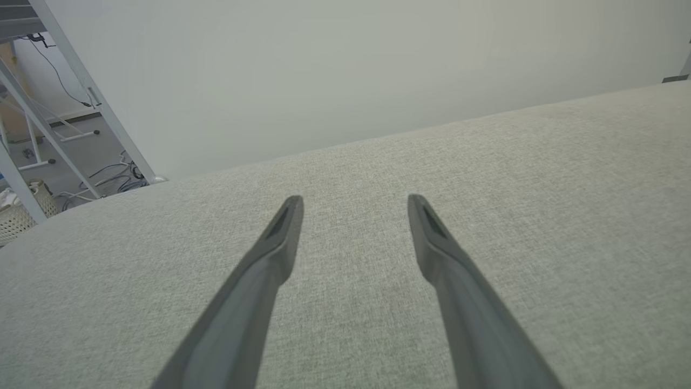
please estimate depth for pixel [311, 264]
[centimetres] about 17.0 cm
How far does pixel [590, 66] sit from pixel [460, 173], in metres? about 0.524 m
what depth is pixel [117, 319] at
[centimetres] about 16.0 cm
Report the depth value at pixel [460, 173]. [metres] about 0.224 m
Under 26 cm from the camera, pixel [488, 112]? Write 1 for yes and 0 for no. 0
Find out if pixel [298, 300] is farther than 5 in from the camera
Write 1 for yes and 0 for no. 1
